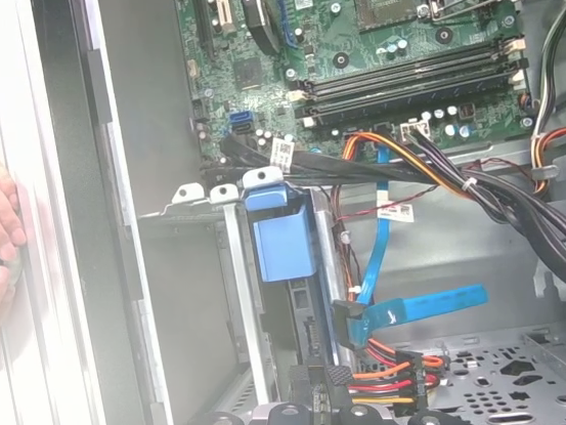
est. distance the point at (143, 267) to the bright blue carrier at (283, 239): 61 mm
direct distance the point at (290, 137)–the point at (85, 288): 186 mm
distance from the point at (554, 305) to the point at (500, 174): 105 mm
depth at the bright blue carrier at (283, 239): 170 mm
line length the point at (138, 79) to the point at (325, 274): 148 mm
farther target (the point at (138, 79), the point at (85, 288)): The point at (138, 79)
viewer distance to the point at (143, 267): 172 mm
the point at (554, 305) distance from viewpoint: 290 mm
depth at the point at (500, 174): 290 mm
